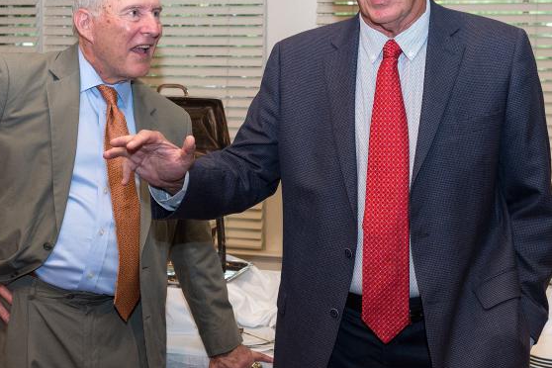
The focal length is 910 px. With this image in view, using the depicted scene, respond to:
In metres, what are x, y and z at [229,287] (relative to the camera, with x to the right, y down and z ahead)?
(-0.14, 0.31, 2.75)

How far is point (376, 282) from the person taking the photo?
154 cm

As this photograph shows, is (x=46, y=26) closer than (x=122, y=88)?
No

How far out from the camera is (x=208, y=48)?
15.3 ft

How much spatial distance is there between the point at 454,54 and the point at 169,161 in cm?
51

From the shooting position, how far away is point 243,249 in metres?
4.71

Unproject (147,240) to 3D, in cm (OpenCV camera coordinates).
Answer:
(-28, 13, 200)

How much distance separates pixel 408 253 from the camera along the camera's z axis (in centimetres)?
154

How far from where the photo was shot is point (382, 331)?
1.55 meters

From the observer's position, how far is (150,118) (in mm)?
2071

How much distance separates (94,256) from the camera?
192cm

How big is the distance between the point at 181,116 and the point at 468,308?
0.91 meters

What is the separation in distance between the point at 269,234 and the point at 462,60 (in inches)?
127

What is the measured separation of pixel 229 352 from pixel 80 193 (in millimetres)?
569

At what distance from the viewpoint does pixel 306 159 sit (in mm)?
1575

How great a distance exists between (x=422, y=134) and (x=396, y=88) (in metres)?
0.10

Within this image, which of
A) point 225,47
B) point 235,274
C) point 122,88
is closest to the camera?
point 122,88

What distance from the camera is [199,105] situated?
2939 mm

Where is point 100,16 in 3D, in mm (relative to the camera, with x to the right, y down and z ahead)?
(-379, -362, 1937)

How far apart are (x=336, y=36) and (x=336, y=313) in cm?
50

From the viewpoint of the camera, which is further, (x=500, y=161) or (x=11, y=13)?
(x=11, y=13)

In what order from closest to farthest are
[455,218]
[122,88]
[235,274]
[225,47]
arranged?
[455,218] → [122,88] → [235,274] → [225,47]
